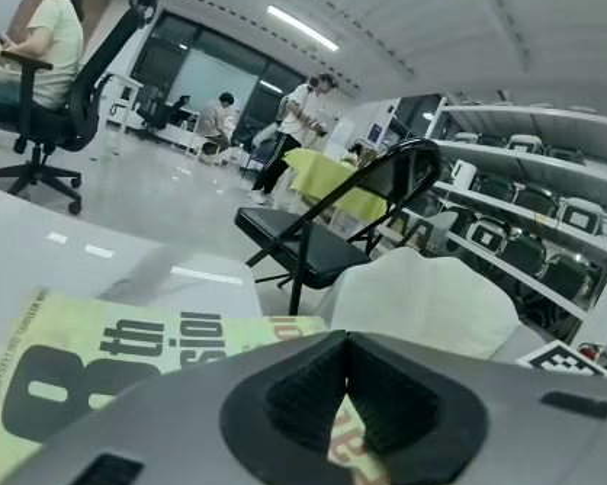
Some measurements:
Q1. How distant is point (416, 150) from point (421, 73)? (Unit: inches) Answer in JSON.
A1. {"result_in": 150.4}

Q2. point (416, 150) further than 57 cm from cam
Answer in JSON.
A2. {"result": false}

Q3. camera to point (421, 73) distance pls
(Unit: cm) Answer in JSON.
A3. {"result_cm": 268.0}

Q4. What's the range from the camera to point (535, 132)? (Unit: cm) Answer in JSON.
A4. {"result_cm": 117.0}

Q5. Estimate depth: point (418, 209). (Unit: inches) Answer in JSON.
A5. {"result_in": 79.6}

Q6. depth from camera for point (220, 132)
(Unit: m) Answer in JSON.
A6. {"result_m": 3.384}

